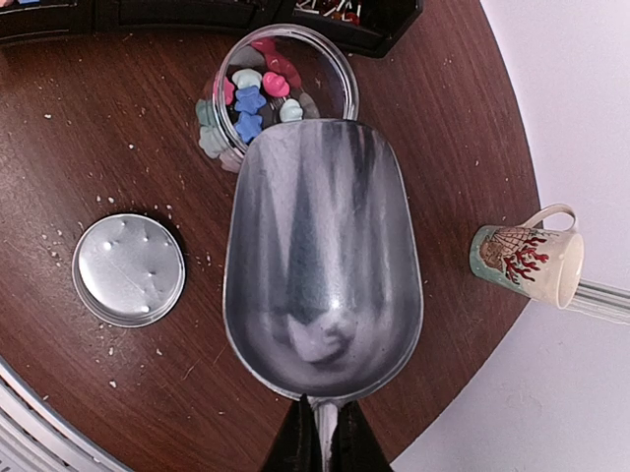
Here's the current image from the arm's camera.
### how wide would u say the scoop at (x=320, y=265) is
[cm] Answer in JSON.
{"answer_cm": 5.9}

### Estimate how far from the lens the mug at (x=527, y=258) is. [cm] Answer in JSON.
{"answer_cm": 33.8}

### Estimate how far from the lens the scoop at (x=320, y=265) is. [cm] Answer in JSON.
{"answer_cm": 9.9}

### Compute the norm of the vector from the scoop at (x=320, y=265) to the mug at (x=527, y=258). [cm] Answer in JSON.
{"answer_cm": 34.0}

